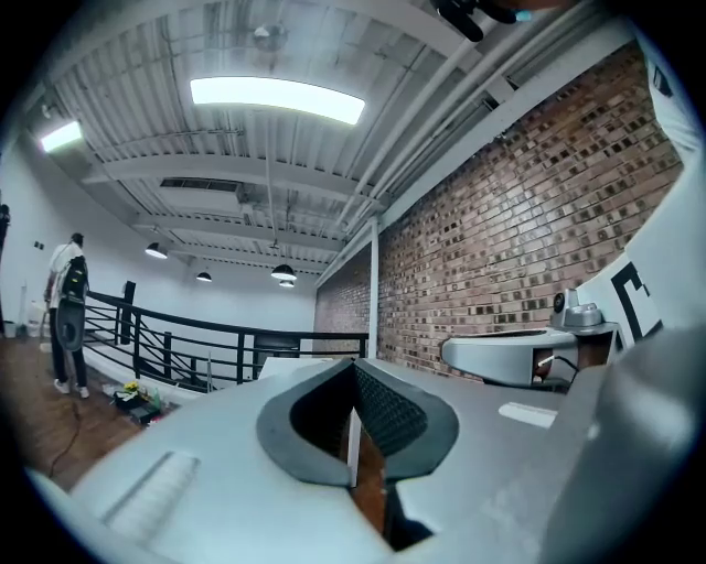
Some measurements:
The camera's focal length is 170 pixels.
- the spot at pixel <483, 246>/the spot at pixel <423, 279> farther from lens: The spot at pixel <423, 279>.
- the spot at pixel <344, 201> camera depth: 2.09 m.
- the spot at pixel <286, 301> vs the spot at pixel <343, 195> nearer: The spot at pixel <343, 195>.
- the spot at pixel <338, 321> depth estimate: 3.65 m.
